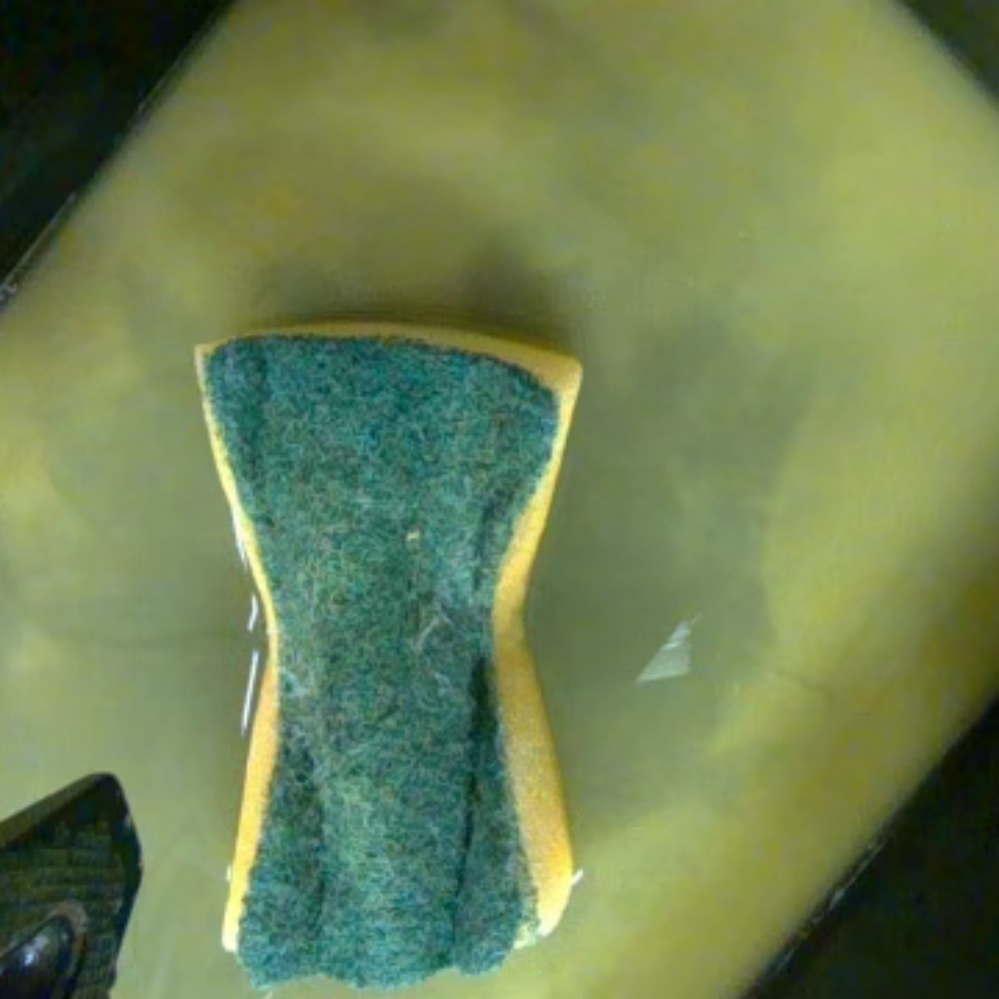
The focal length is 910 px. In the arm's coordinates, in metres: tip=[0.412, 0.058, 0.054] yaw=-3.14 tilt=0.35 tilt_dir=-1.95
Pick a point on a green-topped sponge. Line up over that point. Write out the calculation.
Green-topped sponge: at (389, 428)
Going straight down, the gripper lands at: (540, 688)
Gap right in the image ≈ -0.021 m
Gap up in the image ≈ 0.039 m
Image right, in the arm's axes = (cos(yaw), sin(yaw)) = (cos(-3.14), sin(-3.14)) = (-1.000, -0.002)
Image up, in the arm's axes = (-sin(yaw), cos(yaw)) = (0.002, -1.000)
Move = gap right * image right + gap up * image up = -0.021 * (-1.000, -0.002) + 0.039 * (0.002, -1.000) = (0.021, -0.039) m
Goal = tip + move = (0.412, 0.058) + (0.021, -0.039) = (0.433, 0.019) m
Distance to move = sqrt(0.021^2 + (-0.039)^2) = 0.044 m
Already lined up (within 0.02 m)? 0.044 >= 0.02, so no
